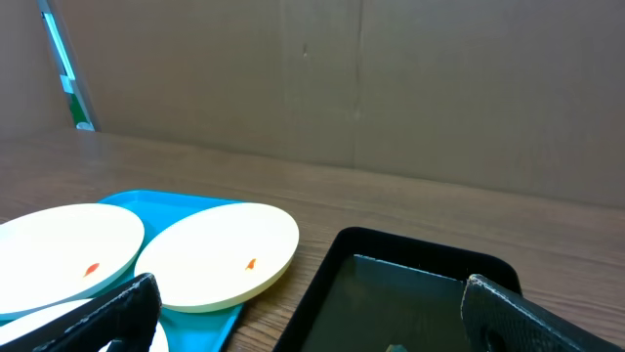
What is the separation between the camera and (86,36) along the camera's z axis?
786mm

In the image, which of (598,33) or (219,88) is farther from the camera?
(219,88)

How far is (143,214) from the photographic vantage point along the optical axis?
1.582 ft

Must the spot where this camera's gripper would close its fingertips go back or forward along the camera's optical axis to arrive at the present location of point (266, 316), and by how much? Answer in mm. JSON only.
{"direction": "forward", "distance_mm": 217}

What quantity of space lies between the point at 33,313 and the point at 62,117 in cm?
87.4

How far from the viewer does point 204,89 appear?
27.87 inches

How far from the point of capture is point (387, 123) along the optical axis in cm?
59.0

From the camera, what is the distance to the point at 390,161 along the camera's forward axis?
61.9 cm

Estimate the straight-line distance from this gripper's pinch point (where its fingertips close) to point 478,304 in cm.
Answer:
4.7

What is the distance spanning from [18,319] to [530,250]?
22.06 inches

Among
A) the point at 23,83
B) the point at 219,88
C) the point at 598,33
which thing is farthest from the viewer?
the point at 23,83

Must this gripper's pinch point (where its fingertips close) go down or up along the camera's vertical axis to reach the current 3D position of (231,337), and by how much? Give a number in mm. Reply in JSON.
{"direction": "down", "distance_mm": 115}

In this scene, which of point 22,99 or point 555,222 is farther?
point 22,99

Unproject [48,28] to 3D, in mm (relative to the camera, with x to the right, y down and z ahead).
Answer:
(-733, -409, 881)

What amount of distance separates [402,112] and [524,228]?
0.867 feet

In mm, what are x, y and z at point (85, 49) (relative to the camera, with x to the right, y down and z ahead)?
(-576, -322, 806)

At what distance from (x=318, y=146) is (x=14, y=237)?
0.490 m

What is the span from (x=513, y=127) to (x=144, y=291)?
0.581 metres

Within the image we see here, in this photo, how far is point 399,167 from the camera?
617 millimetres

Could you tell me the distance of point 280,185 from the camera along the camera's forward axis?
58.4 cm

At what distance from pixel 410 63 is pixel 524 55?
16.4 centimetres

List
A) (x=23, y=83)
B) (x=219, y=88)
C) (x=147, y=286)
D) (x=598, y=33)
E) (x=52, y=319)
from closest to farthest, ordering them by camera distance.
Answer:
(x=147, y=286), (x=52, y=319), (x=598, y=33), (x=219, y=88), (x=23, y=83)

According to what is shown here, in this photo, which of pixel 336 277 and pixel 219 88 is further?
pixel 219 88

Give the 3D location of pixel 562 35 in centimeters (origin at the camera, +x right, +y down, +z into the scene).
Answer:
(35.6, -19.6, 44.3)

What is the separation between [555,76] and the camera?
1.525 ft

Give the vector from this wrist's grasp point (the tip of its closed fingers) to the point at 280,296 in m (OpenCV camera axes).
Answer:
(-0.030, 0.095, 0.242)

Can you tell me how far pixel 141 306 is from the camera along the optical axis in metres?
0.085
